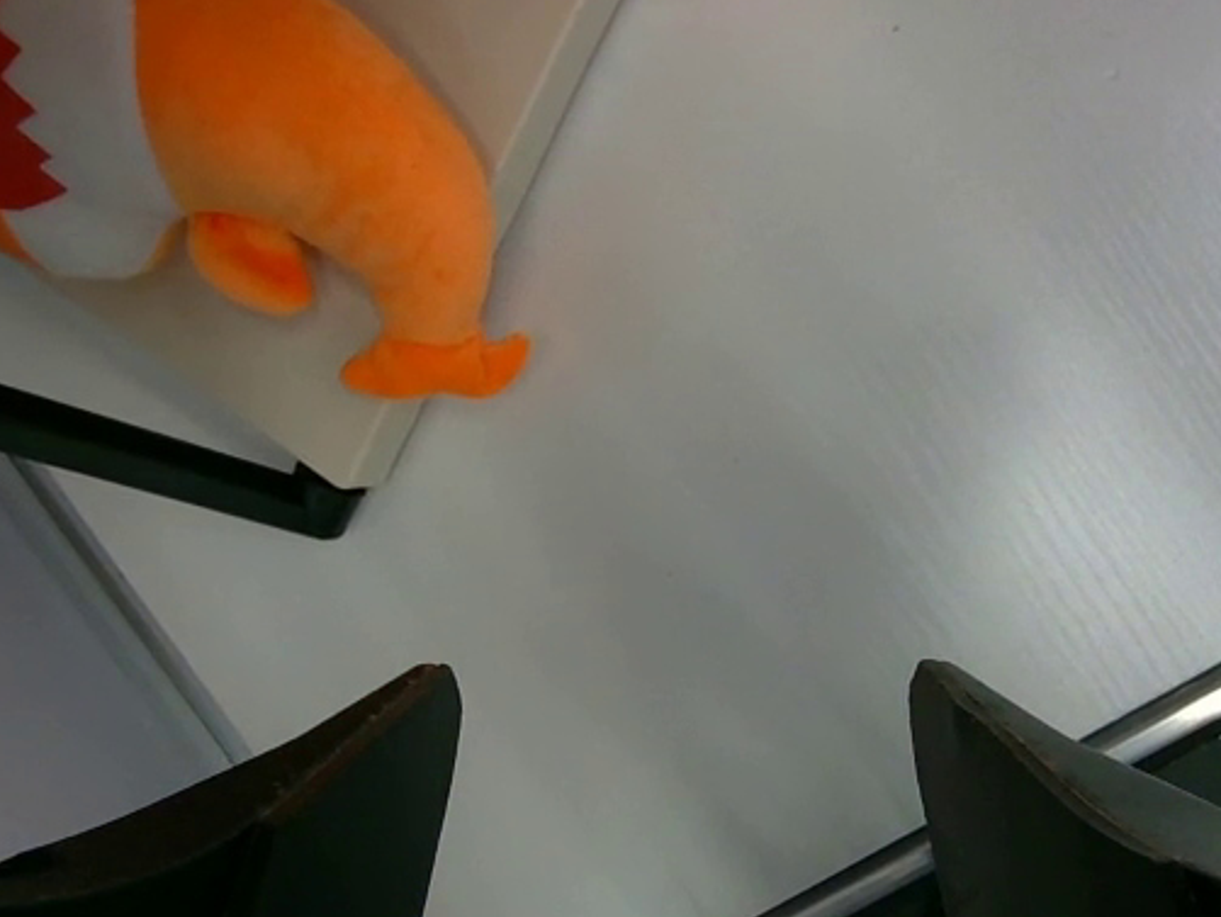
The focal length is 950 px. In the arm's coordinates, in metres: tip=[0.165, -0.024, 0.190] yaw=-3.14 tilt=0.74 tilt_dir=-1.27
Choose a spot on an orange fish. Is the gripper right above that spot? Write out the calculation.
Orange fish: pixel (69, 115)
Going straight down, the gripper lands at: (825, 532)
Offset right in the picture ≈ -0.175 m
Offset up in the picture ≈ 0.116 m
Picture right, in the arm's axes = (cos(yaw), sin(yaw)) = (cos(-3.14), sin(-3.14)) = (-1.000, -0.002)
Picture up, in the arm's axes = (-sin(yaw), cos(yaw)) = (0.002, -1.000)
Move = offset right × picture right + offset up × picture up = -0.175 × (-1.000, -0.002) + 0.116 × (0.002, -1.000) = (0.175, -0.116) m
Target = tip + move = (0.165, -0.024) + (0.175, -0.116) = (0.340, -0.140) m
Distance to move = √(0.175² + (-0.116)²) = 0.210 m
Lined up (within 0.02 m)? 0.210 ≥ 0.02, so no
